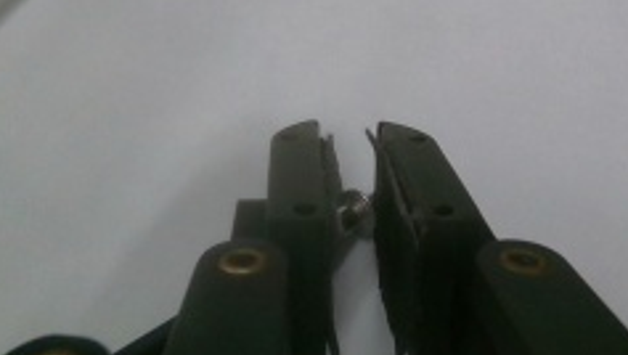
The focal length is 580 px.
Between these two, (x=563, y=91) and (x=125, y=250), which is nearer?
(x=125, y=250)

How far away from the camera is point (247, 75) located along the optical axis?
12.6cm

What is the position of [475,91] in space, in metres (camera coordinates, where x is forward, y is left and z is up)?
(0.135, -0.038, 0.020)

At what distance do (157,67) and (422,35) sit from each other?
6.4 cm

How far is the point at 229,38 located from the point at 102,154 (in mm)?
40

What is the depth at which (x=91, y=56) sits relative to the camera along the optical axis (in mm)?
121

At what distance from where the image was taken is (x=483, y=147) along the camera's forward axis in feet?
0.422

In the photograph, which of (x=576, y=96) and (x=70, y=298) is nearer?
(x=70, y=298)

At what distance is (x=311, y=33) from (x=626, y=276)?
8.5cm

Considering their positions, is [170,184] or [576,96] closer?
[170,184]

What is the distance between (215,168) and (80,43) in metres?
0.042

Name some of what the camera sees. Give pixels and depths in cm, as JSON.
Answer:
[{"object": "small metal screw", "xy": [353, 207], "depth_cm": 10.2}]

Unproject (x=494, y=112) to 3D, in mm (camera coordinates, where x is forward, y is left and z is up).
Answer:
(133, -41, 15)

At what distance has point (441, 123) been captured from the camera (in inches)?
5.09

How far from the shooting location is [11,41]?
11.9 centimetres

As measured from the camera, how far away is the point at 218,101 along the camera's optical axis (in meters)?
0.121

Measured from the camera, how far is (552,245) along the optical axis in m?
0.120

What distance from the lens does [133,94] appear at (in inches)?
4.67
